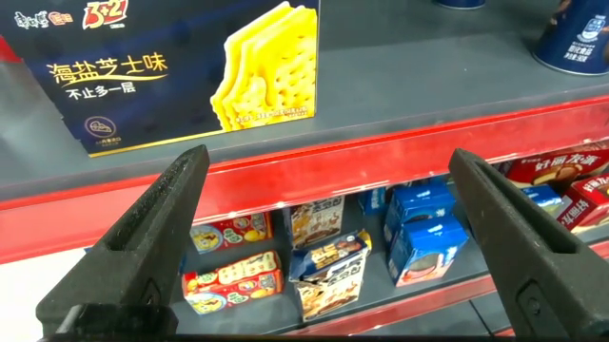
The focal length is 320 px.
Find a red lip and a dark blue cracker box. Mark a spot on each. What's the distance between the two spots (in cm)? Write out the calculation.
Red lip: pixel (382, 151), depth ≈ 22.1 cm
Dark blue cracker box: pixel (171, 66), depth ≈ 17.6 cm
Offset in the image plane ≈ 13.5 cm
Depth offset = 22.1 − 17.6 = 4.5 cm
Distance = √(offset in the image plane² + depth offset²) = √(13.5² + 4.5²) = 14.2 cm
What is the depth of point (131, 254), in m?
0.078
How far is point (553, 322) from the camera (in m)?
0.076
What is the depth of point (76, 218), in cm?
19.1
